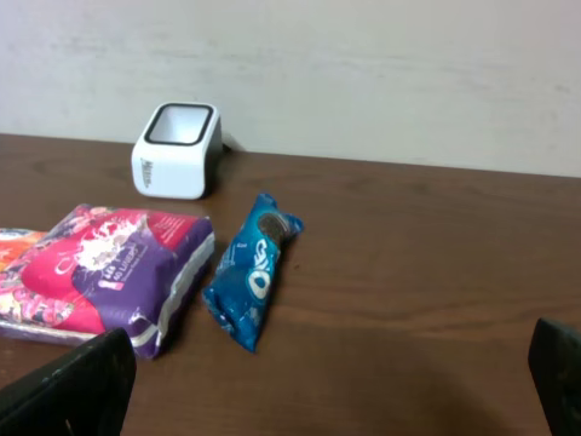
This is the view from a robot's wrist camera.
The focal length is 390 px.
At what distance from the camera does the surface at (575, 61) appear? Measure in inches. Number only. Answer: 18.8
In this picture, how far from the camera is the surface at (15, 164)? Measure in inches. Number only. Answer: 22.5
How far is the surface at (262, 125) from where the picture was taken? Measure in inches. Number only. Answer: 23.4
